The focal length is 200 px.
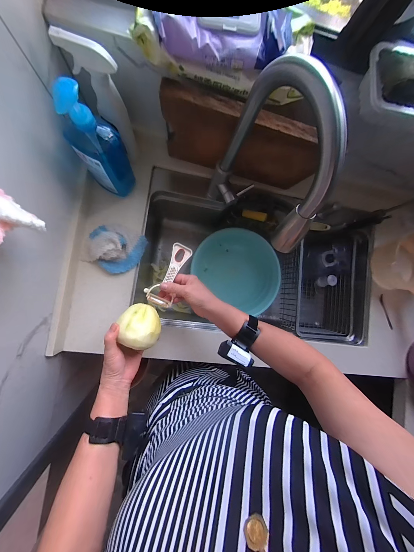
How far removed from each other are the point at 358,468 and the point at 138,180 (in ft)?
2.223

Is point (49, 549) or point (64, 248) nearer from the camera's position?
point (49, 549)

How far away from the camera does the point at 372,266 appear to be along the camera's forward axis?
702 mm

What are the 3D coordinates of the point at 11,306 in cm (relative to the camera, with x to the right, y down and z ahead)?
(-34.2, 5.3, 35.0)

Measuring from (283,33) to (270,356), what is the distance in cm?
55.1

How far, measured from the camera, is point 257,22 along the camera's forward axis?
30.6 centimetres

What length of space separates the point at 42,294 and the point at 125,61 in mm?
488

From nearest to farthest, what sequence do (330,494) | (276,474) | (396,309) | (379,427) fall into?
1. (330,494)
2. (276,474)
3. (379,427)
4. (396,309)

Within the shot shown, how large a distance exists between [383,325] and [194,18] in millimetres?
916

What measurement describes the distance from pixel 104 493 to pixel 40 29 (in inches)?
29.26

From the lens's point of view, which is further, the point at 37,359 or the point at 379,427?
the point at 37,359

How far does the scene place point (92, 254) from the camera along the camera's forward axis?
0.510 meters

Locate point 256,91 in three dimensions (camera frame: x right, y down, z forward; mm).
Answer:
(71, -267, 289)

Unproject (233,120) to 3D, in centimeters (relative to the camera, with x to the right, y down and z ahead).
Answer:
(5.0, -29.1, 37.5)

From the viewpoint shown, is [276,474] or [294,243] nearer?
[276,474]

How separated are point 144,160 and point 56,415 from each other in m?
0.743

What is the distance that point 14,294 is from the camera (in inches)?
13.85

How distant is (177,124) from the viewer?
0.444m

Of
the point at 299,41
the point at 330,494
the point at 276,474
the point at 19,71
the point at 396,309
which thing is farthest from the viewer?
the point at 396,309

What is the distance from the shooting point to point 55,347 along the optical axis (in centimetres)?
47.7

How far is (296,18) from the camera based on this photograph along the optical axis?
1.126 feet

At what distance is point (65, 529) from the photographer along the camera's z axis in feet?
0.874

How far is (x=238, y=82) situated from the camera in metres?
0.344
